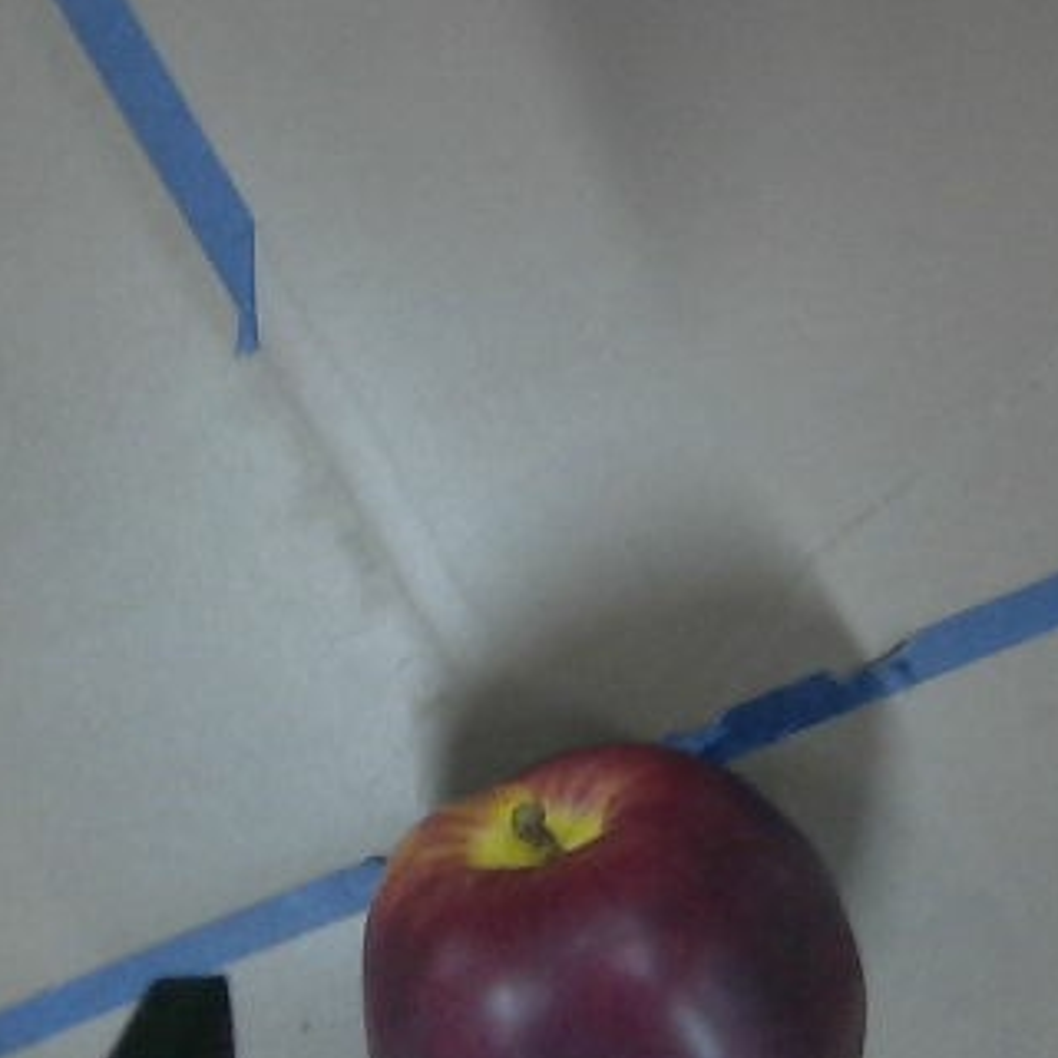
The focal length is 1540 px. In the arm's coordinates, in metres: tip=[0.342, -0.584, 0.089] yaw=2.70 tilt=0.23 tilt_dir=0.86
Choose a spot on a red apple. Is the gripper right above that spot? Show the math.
Red apple: pixel (613, 957)
Where the gripper would land: (690, 623)
Offset right in the picture: about -0.011 m
Offset up in the picture: about -0.024 m
Picture right, in the arm's axes = (cos(yaw), sin(yaw)) = (cos(2.70), sin(2.70)) = (-0.904, 0.427)
Picture up, in the arm's axes = (-sin(yaw), cos(yaw)) = (-0.427, -0.904)
Move = offset right * picture right + offset up * picture up = -0.011 * (-0.904, 0.427) + (-0.024) * (-0.427, -0.904) = (0.020, 0.017) m
Target = tip + move = (0.342, -0.584) + (0.020, 0.017) = (0.362, -0.567) m
Distance to move = sqrt(0.020^2 + 0.017^2) = 0.026 m
Lined up (within 0.02 m)? 0.026 >= 0.02, so no
